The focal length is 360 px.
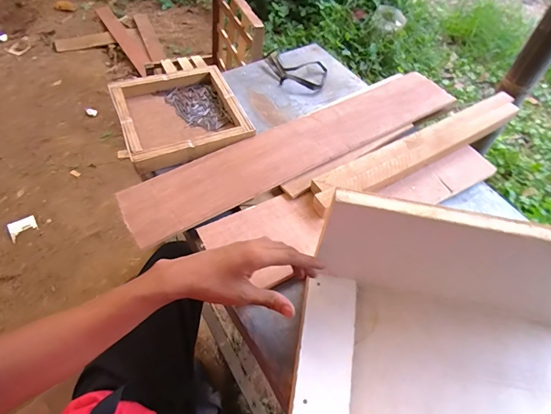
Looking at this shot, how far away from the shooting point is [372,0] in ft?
6.71

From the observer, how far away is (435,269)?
19.59 inches

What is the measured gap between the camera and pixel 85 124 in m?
1.66

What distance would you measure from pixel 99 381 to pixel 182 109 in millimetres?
516

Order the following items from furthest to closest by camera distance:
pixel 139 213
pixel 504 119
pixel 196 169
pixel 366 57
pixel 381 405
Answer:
pixel 366 57
pixel 504 119
pixel 196 169
pixel 139 213
pixel 381 405

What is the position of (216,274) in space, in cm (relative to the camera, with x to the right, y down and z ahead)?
(-6.4, 7.3, 38.7)

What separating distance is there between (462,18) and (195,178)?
8.110ft

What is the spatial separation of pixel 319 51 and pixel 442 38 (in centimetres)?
182.7

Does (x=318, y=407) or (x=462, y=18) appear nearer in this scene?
(x=318, y=407)

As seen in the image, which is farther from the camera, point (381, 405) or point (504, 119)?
point (504, 119)

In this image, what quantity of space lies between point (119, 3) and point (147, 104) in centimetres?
199.9

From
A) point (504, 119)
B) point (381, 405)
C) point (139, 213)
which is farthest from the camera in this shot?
point (504, 119)

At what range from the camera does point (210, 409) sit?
89.6cm

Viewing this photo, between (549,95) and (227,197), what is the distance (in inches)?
91.40

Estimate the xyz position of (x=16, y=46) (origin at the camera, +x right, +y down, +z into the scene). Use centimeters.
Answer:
(-143.2, -88.3, 197.5)

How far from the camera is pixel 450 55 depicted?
7.279 feet

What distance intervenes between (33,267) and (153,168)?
0.85 metres

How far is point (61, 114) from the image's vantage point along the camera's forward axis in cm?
168.0

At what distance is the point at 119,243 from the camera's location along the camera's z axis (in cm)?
123.8

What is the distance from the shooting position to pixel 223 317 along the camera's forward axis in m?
1.09

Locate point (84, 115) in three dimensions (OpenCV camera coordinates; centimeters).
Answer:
(-89.7, -43.0, 167.7)

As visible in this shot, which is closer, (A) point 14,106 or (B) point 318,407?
(B) point 318,407

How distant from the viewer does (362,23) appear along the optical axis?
1967mm
